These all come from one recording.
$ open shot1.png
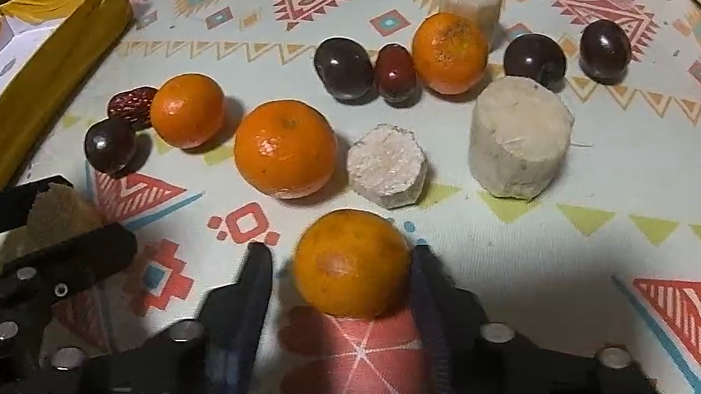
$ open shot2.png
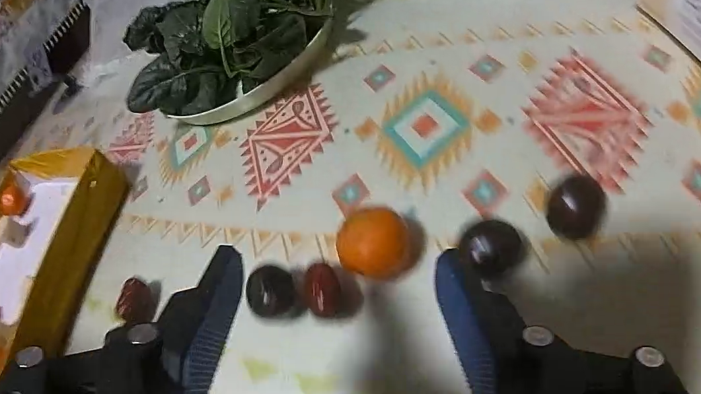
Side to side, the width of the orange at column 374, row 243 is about 31 millimetres.
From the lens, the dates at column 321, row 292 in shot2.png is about 167 millimetres away.
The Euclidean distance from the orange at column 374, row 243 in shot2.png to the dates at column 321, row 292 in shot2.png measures 33 millimetres.
